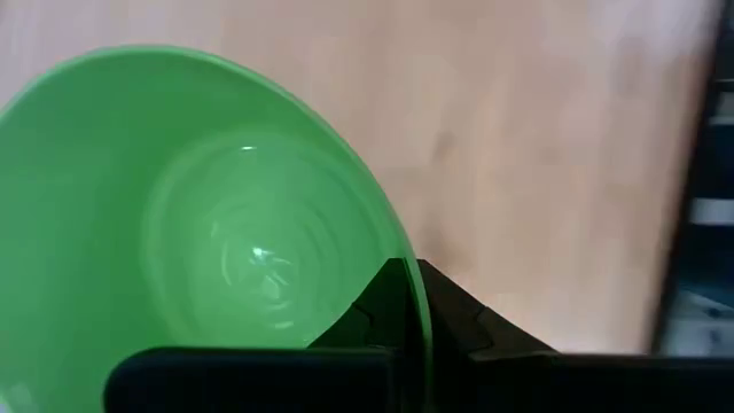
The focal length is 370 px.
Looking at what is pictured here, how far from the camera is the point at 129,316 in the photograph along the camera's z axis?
0.148m

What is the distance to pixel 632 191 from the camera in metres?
0.300

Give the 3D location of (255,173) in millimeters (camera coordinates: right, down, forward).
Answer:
(-48, -15, 153)

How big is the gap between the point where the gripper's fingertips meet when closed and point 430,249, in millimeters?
140

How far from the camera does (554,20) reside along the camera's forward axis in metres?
0.264

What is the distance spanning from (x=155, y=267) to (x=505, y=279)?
220mm

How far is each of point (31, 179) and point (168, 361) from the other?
125 mm

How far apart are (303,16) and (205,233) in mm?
135

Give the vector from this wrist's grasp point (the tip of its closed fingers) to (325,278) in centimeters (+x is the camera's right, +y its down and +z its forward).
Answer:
(-2.9, 0.9, 4.3)

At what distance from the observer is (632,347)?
0.313 m

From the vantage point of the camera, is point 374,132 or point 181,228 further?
point 374,132

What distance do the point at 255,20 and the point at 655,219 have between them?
342 mm

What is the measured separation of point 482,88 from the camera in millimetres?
250

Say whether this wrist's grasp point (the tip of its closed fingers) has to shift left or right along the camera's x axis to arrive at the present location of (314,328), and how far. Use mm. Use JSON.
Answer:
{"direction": "left", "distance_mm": 33}

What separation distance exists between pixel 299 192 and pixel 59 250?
88 mm

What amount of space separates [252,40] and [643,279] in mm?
350

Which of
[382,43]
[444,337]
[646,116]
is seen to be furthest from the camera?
[646,116]

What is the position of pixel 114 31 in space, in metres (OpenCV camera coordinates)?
(-0.128, -0.090, 0.184)

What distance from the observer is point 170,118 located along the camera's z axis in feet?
0.435

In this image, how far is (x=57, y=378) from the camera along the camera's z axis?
0.417 ft

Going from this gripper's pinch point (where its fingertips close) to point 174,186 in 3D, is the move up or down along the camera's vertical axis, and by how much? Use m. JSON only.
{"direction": "up", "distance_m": 0.029}

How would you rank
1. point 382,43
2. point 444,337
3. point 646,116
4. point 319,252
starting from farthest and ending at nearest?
point 646,116
point 382,43
point 319,252
point 444,337

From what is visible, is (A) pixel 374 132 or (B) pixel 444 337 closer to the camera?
(B) pixel 444 337

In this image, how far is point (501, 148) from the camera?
0.258 meters

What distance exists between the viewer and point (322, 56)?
0.216 metres

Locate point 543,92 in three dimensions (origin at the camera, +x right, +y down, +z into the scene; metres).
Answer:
(0.124, -0.085, 0.265)
